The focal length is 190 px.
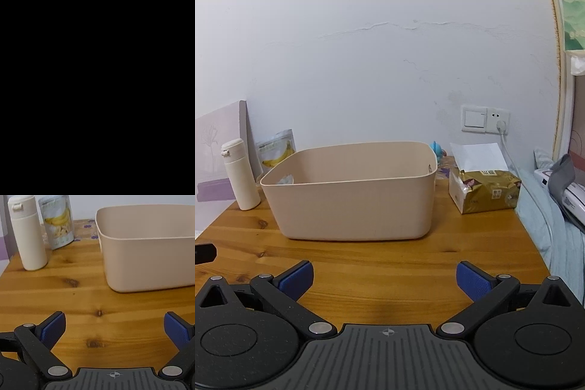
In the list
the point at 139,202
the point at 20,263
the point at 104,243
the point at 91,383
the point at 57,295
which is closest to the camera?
the point at 91,383

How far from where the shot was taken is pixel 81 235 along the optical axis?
59.5 centimetres

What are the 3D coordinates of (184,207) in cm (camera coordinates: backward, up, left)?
(-42.8, 21.6, -22.4)

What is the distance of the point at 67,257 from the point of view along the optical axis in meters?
0.49

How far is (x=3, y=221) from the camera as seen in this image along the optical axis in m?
0.62

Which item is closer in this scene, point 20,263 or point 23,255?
point 23,255

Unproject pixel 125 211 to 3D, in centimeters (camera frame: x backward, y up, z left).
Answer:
(-43.5, 19.4, -6.7)

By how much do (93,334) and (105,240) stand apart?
147 millimetres

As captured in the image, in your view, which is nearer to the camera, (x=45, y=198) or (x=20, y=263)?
(x=45, y=198)

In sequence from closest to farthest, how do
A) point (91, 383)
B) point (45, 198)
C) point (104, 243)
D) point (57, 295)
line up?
1. point (91, 383)
2. point (104, 243)
3. point (57, 295)
4. point (45, 198)

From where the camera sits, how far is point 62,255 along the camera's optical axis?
1.633 ft

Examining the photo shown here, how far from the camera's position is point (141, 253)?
291mm

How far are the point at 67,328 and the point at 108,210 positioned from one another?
286 mm

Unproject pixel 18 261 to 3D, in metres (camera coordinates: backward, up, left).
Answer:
(-0.496, 0.079, 0.218)

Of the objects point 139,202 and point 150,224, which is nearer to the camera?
point 150,224

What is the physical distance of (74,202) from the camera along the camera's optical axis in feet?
2.19

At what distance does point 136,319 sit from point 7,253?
57.1 centimetres

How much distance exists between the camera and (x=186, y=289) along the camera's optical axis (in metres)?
0.35

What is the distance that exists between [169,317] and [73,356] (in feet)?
0.60

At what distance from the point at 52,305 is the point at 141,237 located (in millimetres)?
285

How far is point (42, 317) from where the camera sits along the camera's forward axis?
33.3 cm

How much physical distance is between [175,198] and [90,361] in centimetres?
68.9

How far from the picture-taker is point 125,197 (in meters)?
0.66
